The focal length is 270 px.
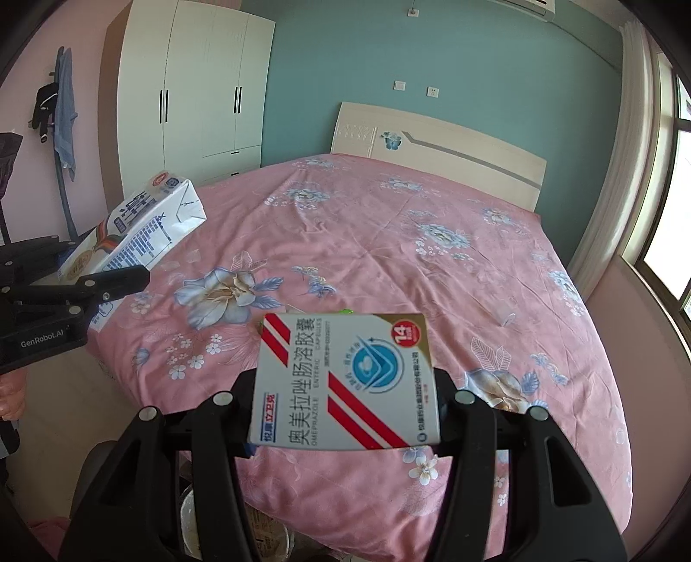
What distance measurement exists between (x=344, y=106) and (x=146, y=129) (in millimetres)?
1623

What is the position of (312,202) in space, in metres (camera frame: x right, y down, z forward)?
(-0.129, -0.339, 1.073)

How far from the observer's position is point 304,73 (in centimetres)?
191.6

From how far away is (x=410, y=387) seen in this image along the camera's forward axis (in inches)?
2.69

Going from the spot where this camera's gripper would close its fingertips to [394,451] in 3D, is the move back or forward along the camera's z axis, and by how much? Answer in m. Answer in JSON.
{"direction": "forward", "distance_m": 0.186}

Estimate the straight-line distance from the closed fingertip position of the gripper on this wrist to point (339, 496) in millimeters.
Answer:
277

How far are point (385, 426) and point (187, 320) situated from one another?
51.5 centimetres

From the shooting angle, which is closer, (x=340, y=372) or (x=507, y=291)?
(x=340, y=372)

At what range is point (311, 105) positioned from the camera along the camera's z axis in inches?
81.81

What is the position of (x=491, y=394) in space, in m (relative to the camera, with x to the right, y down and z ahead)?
(0.279, 0.208, 0.410)

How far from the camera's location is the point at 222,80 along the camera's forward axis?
1.610 meters

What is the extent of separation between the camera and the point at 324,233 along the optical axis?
0.826m

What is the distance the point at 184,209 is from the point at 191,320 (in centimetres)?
39.1

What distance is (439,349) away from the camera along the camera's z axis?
49.4cm

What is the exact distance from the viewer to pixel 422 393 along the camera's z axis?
0.067 meters

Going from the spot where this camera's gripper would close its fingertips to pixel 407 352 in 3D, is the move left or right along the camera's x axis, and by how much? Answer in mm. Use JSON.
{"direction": "right", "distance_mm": 18}

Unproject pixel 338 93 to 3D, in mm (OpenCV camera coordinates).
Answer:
(-40, -1685, 1924)

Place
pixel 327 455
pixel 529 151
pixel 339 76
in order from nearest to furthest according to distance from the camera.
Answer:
pixel 327 455, pixel 529 151, pixel 339 76

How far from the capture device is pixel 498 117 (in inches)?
58.60

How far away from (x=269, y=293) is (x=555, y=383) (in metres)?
0.687

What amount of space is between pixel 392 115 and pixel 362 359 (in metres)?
2.254

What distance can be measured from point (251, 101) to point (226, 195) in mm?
1794

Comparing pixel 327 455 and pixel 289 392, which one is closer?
pixel 289 392

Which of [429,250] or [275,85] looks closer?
[429,250]

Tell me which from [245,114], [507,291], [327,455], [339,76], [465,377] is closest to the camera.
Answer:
[327,455]

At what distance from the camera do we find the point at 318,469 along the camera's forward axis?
0.947 ft

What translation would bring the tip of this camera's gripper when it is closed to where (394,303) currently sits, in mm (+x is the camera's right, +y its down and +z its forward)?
(119, 10, 474)
